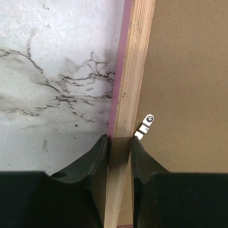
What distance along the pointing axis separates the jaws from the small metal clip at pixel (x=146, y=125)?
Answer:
Along the tool axis, the small metal clip at pixel (x=146, y=125) sits beyond the tool tip by 0.4 inches.
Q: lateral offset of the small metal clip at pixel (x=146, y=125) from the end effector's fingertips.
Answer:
Lining my fingers up with the small metal clip at pixel (x=146, y=125) takes a sideways move of 0.8 inches right.
